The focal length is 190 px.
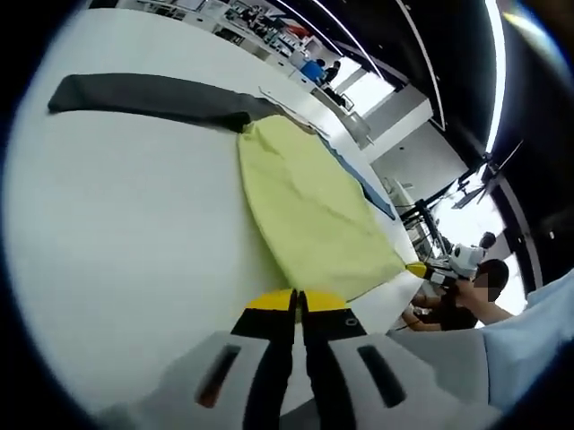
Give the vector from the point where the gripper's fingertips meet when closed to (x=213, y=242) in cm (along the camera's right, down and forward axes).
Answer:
(-6.0, -2.6, 0.9)

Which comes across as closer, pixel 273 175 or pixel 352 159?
pixel 273 175

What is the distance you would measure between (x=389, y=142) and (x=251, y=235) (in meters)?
4.654

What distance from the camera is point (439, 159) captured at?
12.029 ft

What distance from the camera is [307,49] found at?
366.5 centimetres

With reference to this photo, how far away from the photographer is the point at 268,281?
14.9 centimetres

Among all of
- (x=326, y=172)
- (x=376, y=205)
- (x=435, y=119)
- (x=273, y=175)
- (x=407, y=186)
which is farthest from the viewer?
(x=435, y=119)

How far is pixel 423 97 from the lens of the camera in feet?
9.690

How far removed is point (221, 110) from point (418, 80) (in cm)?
482.0

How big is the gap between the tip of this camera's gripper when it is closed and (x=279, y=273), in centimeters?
4.0

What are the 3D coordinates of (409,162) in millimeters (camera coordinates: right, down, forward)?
(2968, -1256, 4193)

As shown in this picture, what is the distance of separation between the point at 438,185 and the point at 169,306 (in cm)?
511.5

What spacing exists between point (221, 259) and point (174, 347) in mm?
75

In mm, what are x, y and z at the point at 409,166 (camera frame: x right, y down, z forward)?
(2954, -1157, 4191)

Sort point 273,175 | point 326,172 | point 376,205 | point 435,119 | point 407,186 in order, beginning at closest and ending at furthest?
point 273,175 → point 326,172 → point 376,205 → point 407,186 → point 435,119

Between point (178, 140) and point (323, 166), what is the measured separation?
0.279 meters

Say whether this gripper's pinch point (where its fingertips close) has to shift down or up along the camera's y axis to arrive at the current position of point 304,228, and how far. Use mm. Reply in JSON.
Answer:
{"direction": "up", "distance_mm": 30}

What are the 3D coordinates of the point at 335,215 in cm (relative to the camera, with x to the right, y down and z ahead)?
(6.2, 0.7, 28.9)

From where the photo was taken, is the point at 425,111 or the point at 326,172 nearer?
the point at 326,172

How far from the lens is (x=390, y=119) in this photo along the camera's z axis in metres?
3.497

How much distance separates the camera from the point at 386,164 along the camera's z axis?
15.127 ft

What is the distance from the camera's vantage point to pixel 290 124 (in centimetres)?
38.5

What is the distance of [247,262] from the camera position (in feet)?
0.476

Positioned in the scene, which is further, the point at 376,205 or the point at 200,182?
the point at 376,205

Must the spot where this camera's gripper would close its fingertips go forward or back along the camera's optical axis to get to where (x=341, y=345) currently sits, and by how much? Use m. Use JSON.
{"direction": "back", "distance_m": 0.068}

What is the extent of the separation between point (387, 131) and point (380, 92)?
2.153m

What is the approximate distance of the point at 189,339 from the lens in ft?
0.265
